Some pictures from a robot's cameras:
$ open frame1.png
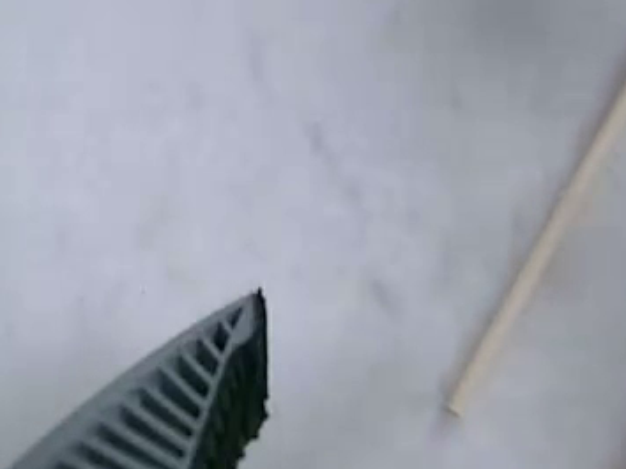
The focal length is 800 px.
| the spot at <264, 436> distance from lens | 20.3 centimeters |
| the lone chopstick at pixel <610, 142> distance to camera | 21.6 centimeters |
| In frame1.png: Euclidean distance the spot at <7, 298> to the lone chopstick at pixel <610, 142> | 17.6 centimeters |
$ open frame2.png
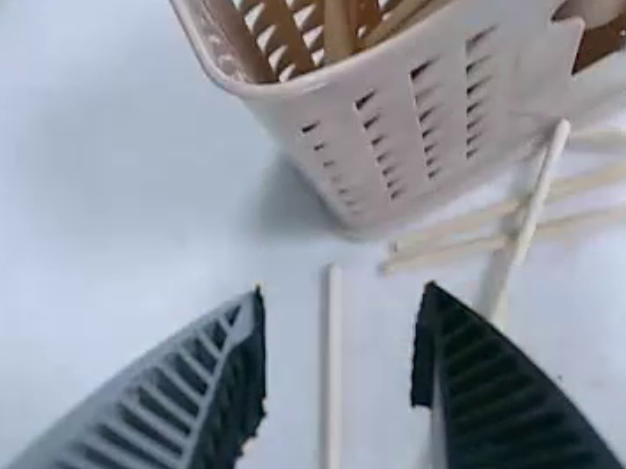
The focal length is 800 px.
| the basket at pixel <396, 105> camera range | 21.8 centimeters |
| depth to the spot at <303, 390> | 32.0 centimeters |
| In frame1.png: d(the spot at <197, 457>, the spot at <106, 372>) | 13.3 centimeters |
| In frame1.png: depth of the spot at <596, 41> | 23.2 centimeters |
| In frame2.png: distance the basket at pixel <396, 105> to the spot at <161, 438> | 14.0 centimeters |
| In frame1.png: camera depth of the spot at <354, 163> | 23.2 centimeters |
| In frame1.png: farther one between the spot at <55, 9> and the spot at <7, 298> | the spot at <55, 9> |
